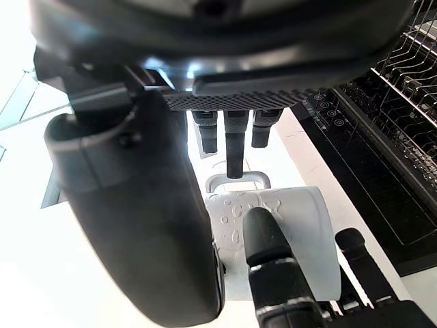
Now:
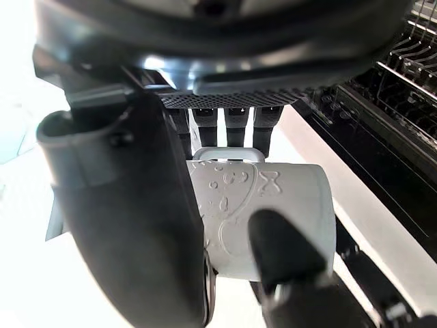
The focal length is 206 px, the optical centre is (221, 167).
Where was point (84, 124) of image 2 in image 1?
on the gripper
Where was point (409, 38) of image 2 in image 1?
[406, 50]
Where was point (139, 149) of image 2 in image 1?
on the gripper
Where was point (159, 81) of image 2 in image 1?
on the gripper
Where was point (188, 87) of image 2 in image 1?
on the gripper
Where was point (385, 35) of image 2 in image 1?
on the gripper
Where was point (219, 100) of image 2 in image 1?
on the gripper
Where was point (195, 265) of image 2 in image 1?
on the gripper
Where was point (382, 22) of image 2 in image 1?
on the gripper
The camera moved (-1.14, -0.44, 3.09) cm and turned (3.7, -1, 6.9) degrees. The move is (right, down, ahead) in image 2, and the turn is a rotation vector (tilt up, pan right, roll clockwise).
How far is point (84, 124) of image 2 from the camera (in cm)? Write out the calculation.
Match in image 1: it moves with the camera, so can't triangulate
Depth ≈ 4.3 cm
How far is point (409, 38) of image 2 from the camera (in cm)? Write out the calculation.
Match in image 1: (406, 50)
Lens distortion: too large to triangulate
Depth ≈ 38.8 cm
